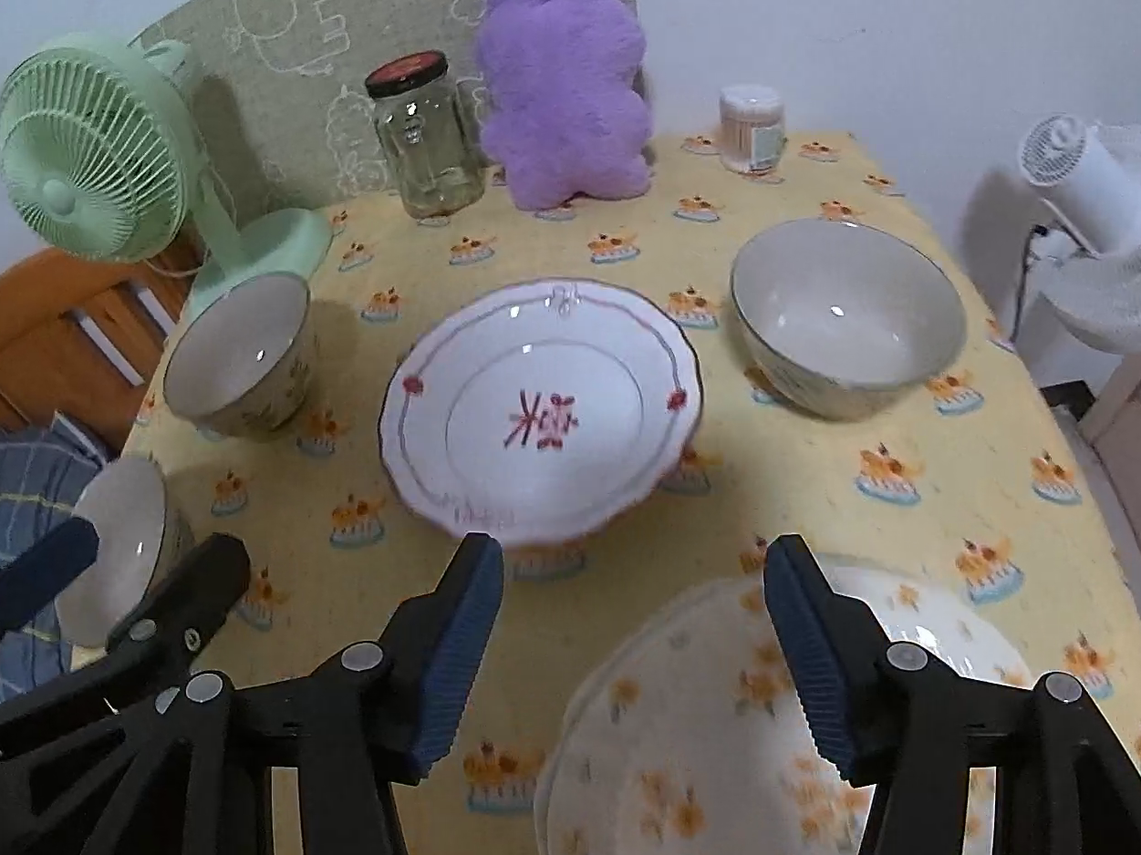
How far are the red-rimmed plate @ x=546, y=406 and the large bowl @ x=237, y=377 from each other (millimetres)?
237 millimetres
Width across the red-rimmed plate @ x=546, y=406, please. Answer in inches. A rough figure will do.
7 inches
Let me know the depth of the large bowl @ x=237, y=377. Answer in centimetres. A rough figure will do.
33 centimetres
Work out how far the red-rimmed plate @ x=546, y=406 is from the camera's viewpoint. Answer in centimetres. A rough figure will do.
32 centimetres
